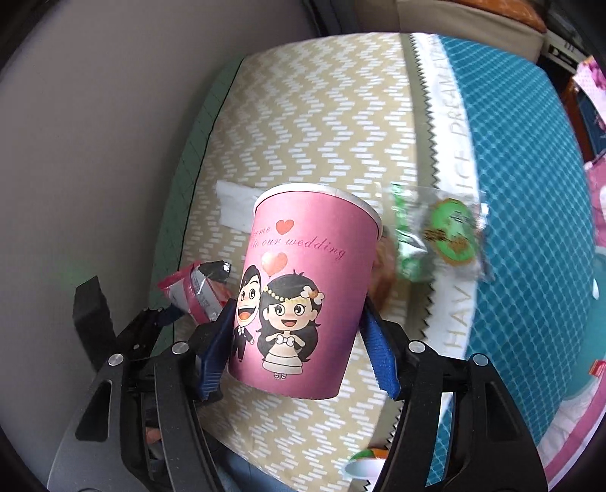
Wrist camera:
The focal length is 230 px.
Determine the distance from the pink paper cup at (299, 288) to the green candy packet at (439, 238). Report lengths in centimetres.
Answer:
11.3 centimeters
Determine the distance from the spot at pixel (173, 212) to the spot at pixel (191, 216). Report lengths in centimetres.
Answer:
4.5 centimeters
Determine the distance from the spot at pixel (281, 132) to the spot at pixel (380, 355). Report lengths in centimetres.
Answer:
25.4 centimeters
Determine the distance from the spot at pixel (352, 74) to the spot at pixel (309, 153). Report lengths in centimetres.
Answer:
13.0 centimeters
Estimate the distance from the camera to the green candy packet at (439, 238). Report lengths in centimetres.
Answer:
14.0 centimeters
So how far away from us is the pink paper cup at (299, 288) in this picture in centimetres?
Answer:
8.7 centimeters
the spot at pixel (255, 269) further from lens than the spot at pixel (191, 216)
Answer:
no
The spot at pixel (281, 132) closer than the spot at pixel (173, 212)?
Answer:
yes
